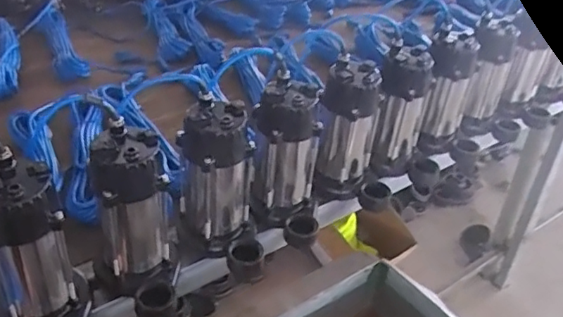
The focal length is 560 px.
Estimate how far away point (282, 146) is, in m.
0.83
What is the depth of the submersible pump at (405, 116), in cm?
102.6
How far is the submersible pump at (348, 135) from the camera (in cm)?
94.4
